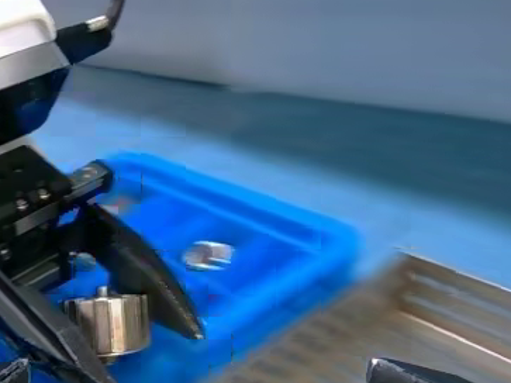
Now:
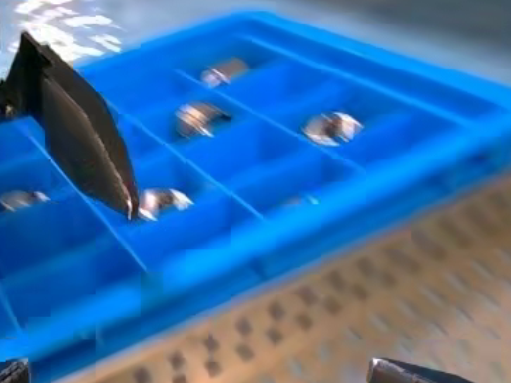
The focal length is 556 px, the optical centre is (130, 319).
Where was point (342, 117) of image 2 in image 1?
[215, 246]
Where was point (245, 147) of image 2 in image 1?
hidden
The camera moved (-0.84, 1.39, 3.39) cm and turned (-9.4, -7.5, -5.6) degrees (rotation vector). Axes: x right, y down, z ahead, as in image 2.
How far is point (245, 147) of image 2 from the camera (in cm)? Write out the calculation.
In image 1: hidden, so can't triangulate
Depth by eye ≈ 29.8 cm
